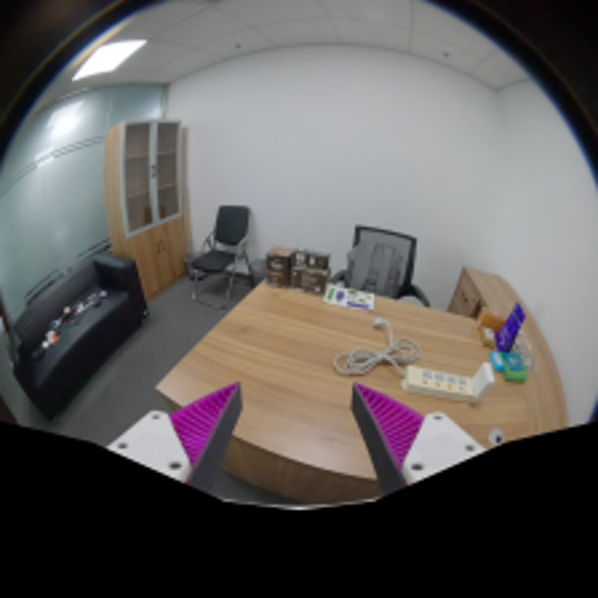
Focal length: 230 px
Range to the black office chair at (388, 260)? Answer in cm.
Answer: 127.2 centimeters.
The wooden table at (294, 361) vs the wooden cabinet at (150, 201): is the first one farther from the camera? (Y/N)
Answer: N.
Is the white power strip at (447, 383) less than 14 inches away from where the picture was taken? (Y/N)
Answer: N.
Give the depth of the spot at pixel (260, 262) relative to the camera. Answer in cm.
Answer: 226.3 centimeters.
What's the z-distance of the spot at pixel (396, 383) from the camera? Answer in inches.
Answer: 22.3 inches.
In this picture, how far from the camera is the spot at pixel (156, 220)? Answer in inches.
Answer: 72.4 inches.
